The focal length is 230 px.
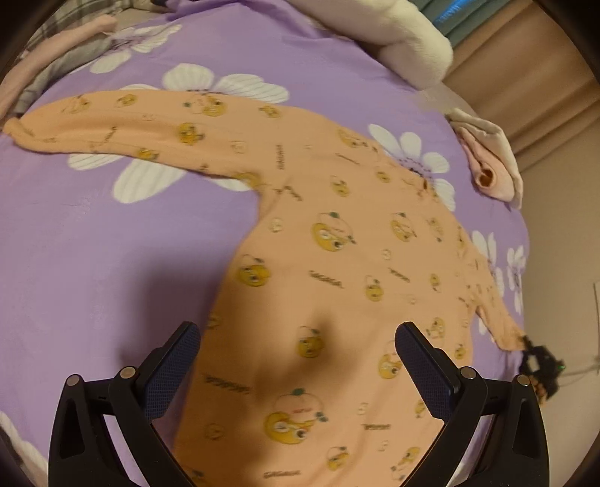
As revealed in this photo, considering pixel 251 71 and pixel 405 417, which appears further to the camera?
pixel 251 71

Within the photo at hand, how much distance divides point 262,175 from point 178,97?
6.01 inches

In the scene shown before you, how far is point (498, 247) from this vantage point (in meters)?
0.443

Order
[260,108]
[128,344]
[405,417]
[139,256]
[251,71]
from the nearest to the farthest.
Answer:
[128,344] → [139,256] → [405,417] → [260,108] → [251,71]

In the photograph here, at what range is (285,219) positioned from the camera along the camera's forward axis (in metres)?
0.190

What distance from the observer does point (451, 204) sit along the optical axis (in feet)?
1.222

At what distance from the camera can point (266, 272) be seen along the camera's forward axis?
0.167 metres

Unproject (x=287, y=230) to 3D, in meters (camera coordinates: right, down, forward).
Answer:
(-0.010, -0.022, 0.189)

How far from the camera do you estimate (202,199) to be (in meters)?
0.172

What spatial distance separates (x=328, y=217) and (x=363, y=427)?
7.89 inches

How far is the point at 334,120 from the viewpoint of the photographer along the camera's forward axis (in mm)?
293

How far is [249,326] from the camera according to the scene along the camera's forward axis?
150 millimetres

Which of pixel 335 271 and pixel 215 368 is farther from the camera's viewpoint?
pixel 335 271

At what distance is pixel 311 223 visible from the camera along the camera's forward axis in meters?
0.204

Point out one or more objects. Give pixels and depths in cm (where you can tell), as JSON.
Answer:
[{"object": "purple flowered sheet", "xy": [94, 243]}, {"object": "small shirt", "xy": [338, 243], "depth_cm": 21.1}]

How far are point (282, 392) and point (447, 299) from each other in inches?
9.88

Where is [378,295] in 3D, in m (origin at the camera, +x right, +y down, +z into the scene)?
(0.079, 0.038, 0.216)

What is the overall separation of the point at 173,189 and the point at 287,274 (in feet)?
0.382
